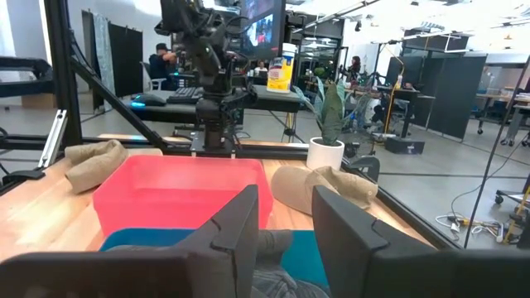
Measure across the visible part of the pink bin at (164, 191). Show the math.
True size ≈ 25.8 cm
Edges: (93, 197), (268, 188)
Apparent size = √((268 - 93)² + (197 - 188)²) = 175 px
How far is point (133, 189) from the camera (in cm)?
51.9
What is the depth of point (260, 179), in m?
0.507
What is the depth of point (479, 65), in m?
4.289
